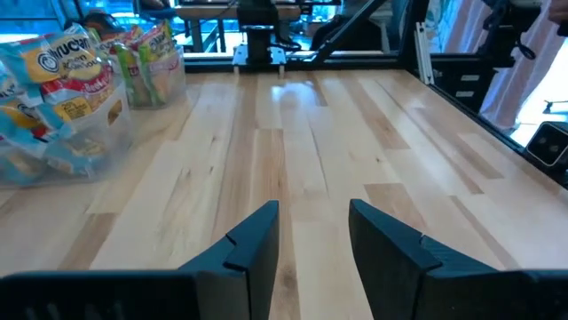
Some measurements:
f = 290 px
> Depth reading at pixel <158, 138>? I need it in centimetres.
About 43.3 cm.
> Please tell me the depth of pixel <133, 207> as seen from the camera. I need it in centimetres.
About 30.5 cm.
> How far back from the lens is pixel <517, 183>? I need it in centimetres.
About 32.2 cm.
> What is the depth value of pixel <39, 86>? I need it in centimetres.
About 29.8 cm.
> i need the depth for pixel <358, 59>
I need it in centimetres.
About 74.0 cm.
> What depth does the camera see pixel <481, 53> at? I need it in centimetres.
About 80.0 cm.
